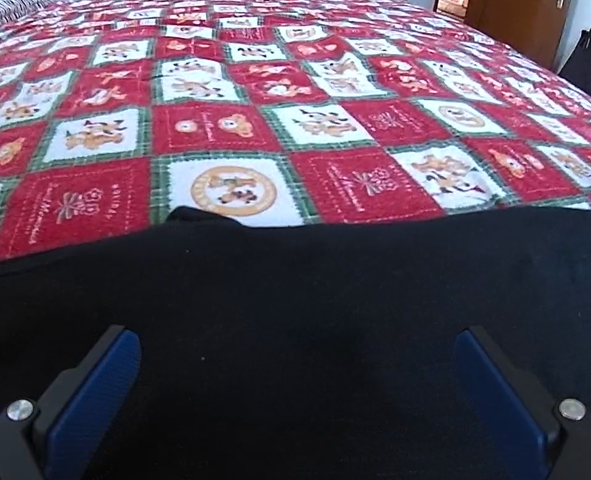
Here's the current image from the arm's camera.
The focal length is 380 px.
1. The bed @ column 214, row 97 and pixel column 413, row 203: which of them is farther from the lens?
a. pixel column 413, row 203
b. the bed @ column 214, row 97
b
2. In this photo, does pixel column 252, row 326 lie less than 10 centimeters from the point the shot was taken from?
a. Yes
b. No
b
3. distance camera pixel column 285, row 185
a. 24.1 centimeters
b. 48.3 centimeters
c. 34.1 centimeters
a
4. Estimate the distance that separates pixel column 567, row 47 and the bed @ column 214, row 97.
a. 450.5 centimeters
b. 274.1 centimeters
b
